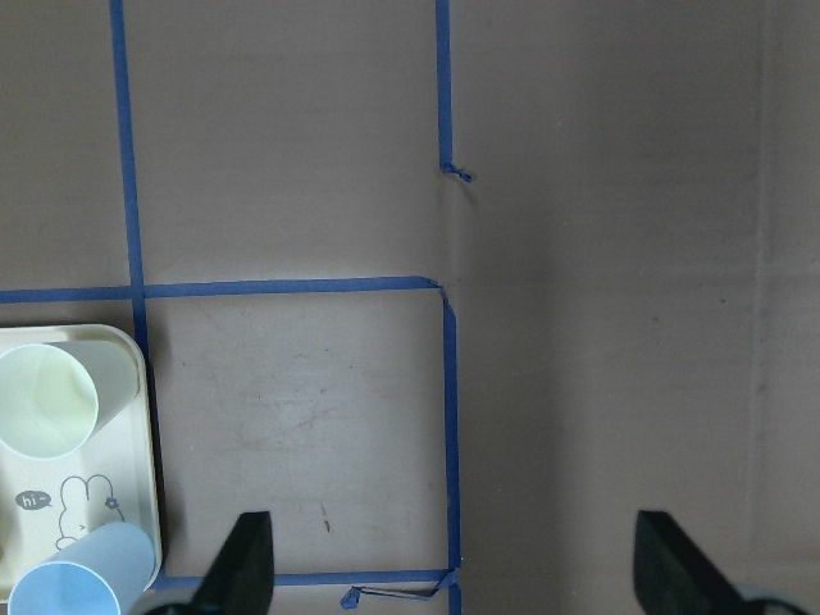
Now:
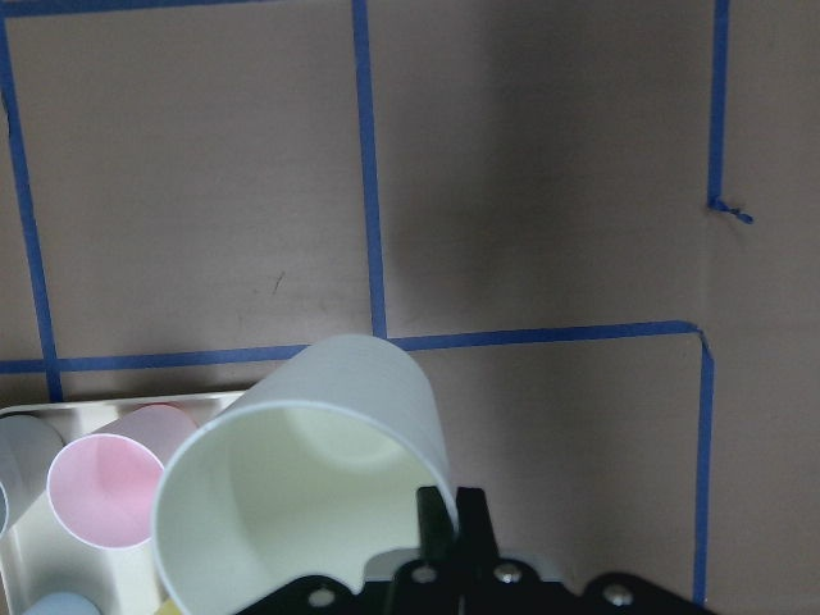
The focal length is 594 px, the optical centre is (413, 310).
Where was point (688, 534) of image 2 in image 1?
[438, 488]
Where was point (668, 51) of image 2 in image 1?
[396, 25]
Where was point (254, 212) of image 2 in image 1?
[21, 161]
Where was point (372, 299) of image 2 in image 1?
[129, 246]
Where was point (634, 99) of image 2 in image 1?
[367, 67]
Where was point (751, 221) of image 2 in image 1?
[478, 182]
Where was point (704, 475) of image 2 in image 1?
[450, 429]
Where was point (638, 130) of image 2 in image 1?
[372, 96]
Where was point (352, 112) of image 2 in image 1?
[111, 72]
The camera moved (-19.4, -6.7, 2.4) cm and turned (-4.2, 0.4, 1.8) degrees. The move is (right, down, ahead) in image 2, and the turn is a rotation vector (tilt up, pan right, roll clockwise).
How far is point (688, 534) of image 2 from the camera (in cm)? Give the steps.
In image 1: (438, 488)
Lens distortion: small
Corrected for the turn = (438, 488) rotated by (4.2, -0.4, -1.8) degrees = (438, 441)
Parallax in x = 438 - 688 = -250 px
Pixels from centre = 438 - 413 = 25 px
Depth = (focal length * move right - pixels from centre * move ahead) / parallax = (594 * (-19.4) - 25 * 2.4) / (-250) = (-11523.6 - 60) / (-250) = -11583.6 / (-250) = 46.3 cm
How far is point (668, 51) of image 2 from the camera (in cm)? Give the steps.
In image 1: (396, 25)
Lens distortion: small
Corrected for the turn = (396, 25) rotated by (4.2, -0.4, -1.8) degrees = (381, -30)
Parallax in x = 381 - 668 = -287 px
Pixels from centre = 381 - 413 = -32 px
Depth = (focal length * move right - pixels from centre * move ahead) / parallax = (594 * (-19.4) - (-32) * 2.4) / (-287) = (-11523.6 - (-76.8)) / (-287) = -11446.8 / (-287) = 39.9 cm
